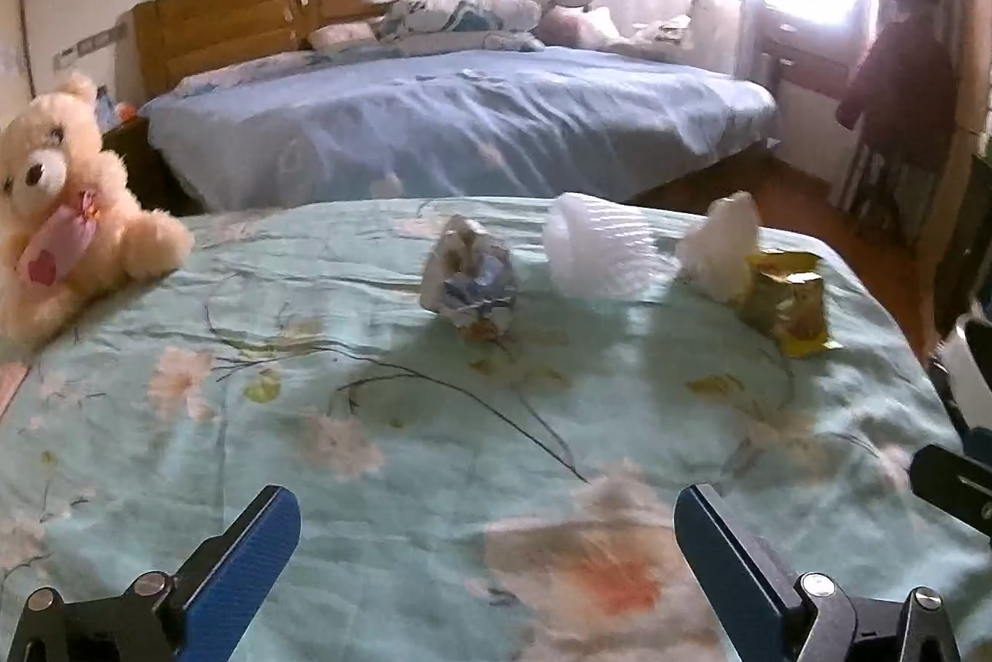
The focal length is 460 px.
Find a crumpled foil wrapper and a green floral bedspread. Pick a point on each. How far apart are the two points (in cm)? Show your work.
Crumpled foil wrapper: pixel (472, 285), depth ≈ 23.8 cm
Green floral bedspread: pixel (431, 464), depth ≈ 19.3 cm
Offset across the image ≈ 8.5 cm
Depth offset = 23.8 - 19.3 = 4.5 cm
Distance = √(offset across the image² + depth offset²) = √(8.5² + 4.5²) = 9.6 cm
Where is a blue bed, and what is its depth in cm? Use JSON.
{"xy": [461, 114], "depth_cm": 51.8}
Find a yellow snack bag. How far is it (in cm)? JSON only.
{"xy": [792, 300], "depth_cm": 22.3}
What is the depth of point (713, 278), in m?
0.270
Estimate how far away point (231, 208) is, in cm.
49.5
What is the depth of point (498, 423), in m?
0.210
